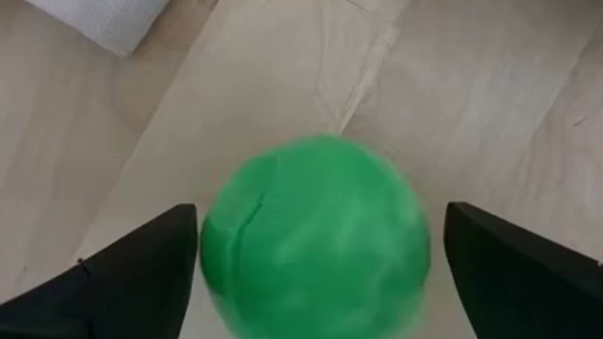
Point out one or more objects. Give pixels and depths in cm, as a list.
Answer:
- bright green ball [314,249]: 8.2 cm

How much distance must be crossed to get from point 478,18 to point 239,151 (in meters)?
0.071

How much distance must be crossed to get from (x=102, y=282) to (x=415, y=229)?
0.182 feet

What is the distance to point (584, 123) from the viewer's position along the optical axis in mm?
130

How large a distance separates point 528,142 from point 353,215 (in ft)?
0.229

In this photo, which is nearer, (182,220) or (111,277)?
(111,277)

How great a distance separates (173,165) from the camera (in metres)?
0.122

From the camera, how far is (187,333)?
127mm

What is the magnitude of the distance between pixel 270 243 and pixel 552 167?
88 mm

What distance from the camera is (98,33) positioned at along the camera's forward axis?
0.345 feet

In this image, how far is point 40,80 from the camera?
0.383 feet

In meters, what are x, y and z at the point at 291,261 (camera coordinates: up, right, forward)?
(-0.015, -0.002, 0.081)

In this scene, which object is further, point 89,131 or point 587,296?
point 89,131

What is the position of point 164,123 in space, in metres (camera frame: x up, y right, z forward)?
(0.012, -0.036, 0.121)

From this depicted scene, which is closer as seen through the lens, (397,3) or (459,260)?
(459,260)

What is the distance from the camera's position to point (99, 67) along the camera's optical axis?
117 millimetres

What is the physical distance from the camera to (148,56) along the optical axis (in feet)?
0.388

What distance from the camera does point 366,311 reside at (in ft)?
0.274
